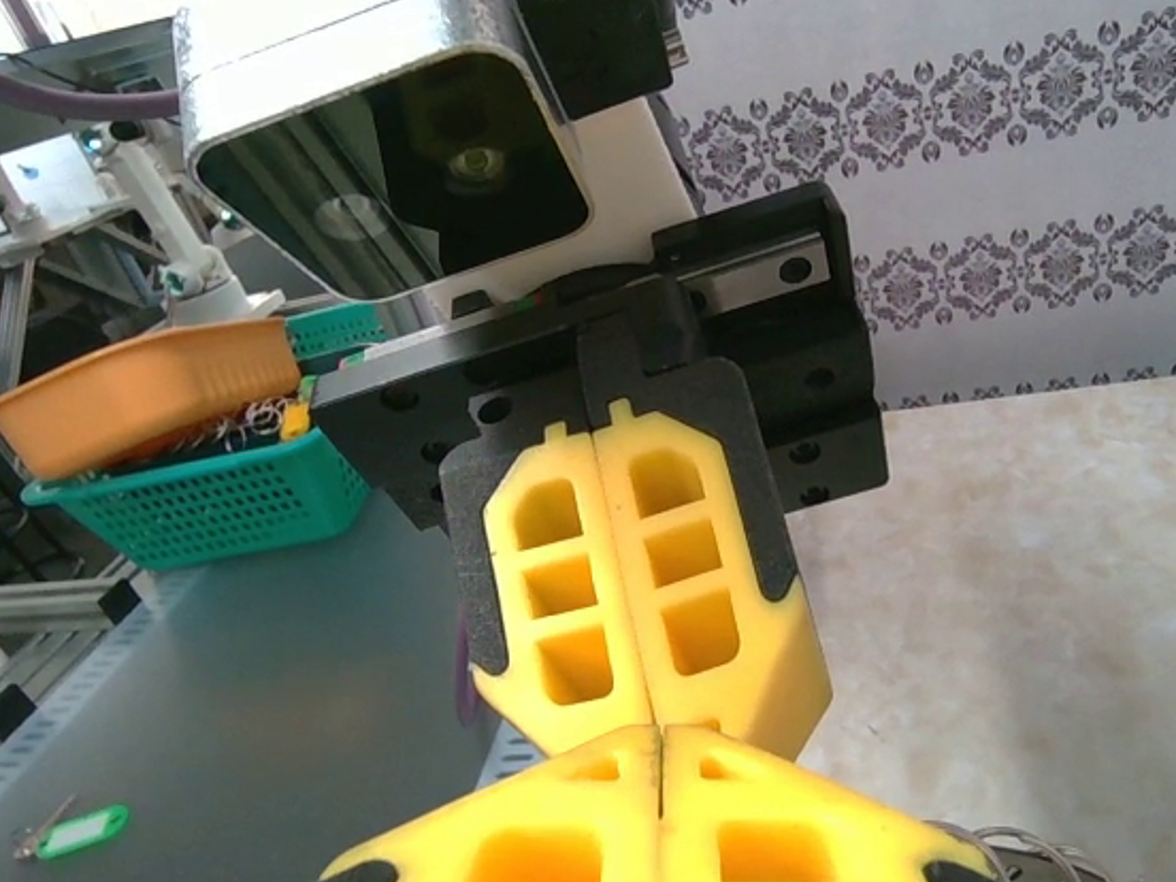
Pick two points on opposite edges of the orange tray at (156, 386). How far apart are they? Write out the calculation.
True size ≈ 22.4 cm
Opposite edges: (10, 445), (285, 336)
Size in pixels = √((285 − 10)² + (445 − 336)²) = 296 px
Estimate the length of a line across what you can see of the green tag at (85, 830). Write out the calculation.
True size ≈ 5.3 cm
Opposite edges: (36, 848), (129, 815)
Size in pixels = √((129 − 36)² + (848 − 815)²) = 99 px
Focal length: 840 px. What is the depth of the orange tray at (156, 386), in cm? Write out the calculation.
Distance from the camera = focal length × true size ÷ size in pixels = 840 × 22.4 ÷ 296 = 63.6 cm
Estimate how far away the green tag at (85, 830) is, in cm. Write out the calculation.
Distance from the camera = focal length × true size ÷ size in pixels = 840 × 5.3 ÷ 99 = 45.0 cm
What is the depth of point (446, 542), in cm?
65.2
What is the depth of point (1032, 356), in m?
0.688
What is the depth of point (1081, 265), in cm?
64.2
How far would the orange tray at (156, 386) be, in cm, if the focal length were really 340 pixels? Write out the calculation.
Distance from the camera = focal length × true size ÷ size in pixels = 340 × 22.4 ÷ 296 = 25.7 cm
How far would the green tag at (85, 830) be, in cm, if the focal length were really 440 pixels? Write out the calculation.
Distance from the camera = focal length × true size ÷ size in pixels = 440 × 5.3 ÷ 99 = 23.6 cm
